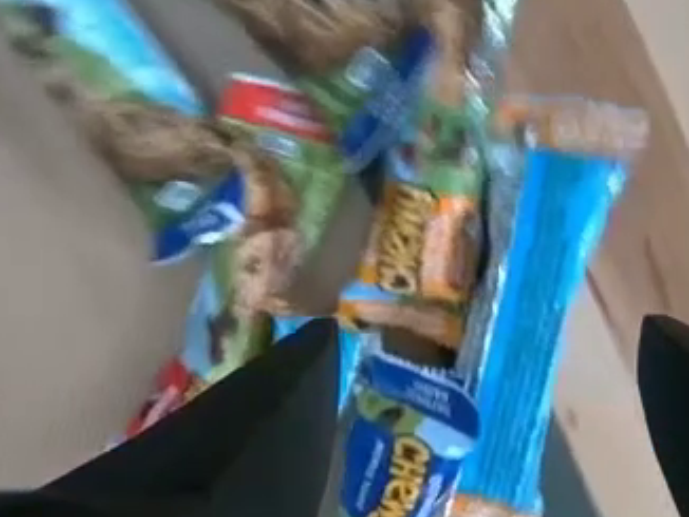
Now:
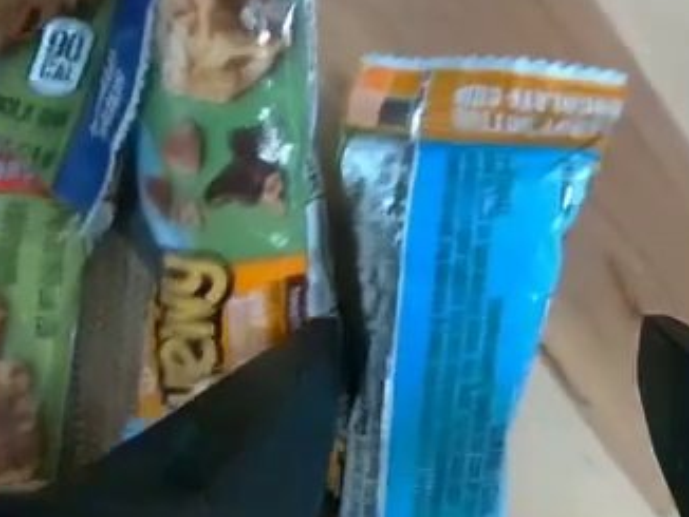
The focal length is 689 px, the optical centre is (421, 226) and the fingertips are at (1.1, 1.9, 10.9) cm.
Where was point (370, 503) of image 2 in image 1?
[480, 348]
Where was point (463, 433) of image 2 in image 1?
[540, 311]
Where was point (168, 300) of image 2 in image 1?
[396, 209]
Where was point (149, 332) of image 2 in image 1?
[377, 227]
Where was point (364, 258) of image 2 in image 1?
[495, 209]
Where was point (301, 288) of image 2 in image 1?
[469, 217]
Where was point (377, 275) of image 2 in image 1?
[501, 219]
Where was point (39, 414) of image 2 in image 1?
[300, 268]
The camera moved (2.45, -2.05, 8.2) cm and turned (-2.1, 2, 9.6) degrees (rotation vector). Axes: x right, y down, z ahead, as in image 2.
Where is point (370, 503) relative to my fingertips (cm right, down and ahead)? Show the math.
In image 1: (480, 348)
Lens distortion: small
Without the rotation = (480, 348) rotated by (2.1, -2, -9.6) degrees = (473, 312)
Shift in y = 312 - 503 = -191 px
Pixels from centre = 312 - 226 = 86 px
Depth = (focal length × move down - pixels from centre × move ahead) / shift = (689 × (-2.05) - 86 × 8.2) / (-191) = (-1412.45 - 705.2) / (-191) = -2117.65 / (-191) = 11.1 cm
Right of the camera = (x - centre x) × depth / focal length = (370 - 421) × 11.1 / 689 = -0.8 cm
Down from the camera = (y - centre y) × depth / focal length = (503 - 226) × 11.1 / 689 = 4.5 cm
Offset = (right, down, depth) - fingertips = (-0.8, 4.5, 11.1) - (1.1, 1.9, 10.9) = (-1.9, 2.6, 0.2) cm
Between the fingers? no
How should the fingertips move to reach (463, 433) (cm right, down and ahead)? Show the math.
In image 1: (540, 311)
Lens distortion: small
Without the rotation = (540, 311) rotated by (2.1, -2, -9.6) degrees = (525, 266)
Shift in y = 266 - 433 = -167 px
Pixels from centre = 266 - 226 = 40 px
Depth = (focal length × move down - pixels from centre × move ahead) / shift = (689 × (-2.05) - 40 × 8.2) / (-167) = (-1412.45 - 328) / (-167) = -1740.45 / (-167) = 10.4 cm
Right of the camera = (x - centre x) × depth / focal length = (463 - 421) × 10.4 / 689 = 0.6 cm
Down from the camera = (y - centre y) × depth / focal length = (433 - 226) × 10.4 / 689 = 3.1 cm
Offset = (right, down, depth) - fingertips = (0.6, 3.1, 10.4) - (1.1, 1.9, 10.9) = (-0.5, 1.2, -0.5) cm
Between the fingers? maybe
